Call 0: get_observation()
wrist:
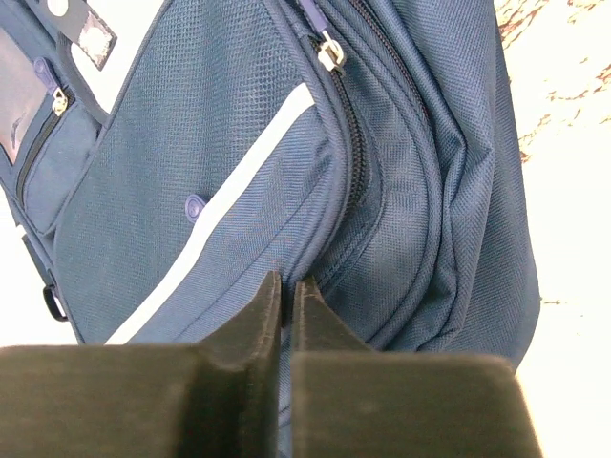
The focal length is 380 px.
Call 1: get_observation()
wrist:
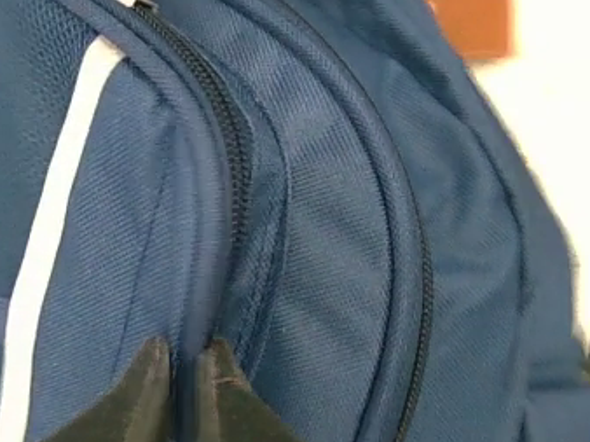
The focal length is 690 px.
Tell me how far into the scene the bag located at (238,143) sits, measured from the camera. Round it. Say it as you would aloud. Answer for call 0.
Fourteen centimetres.
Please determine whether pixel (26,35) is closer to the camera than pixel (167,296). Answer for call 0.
No.
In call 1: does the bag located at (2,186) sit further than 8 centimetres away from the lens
Yes.
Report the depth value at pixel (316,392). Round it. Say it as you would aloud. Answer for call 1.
Eighteen centimetres.
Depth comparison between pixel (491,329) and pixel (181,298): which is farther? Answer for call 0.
Pixel (181,298).
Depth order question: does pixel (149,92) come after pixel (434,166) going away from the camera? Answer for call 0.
Yes.
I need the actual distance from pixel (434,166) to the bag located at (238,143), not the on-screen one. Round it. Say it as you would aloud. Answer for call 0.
Seven centimetres.
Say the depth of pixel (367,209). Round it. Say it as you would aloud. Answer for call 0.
Thirteen centimetres.
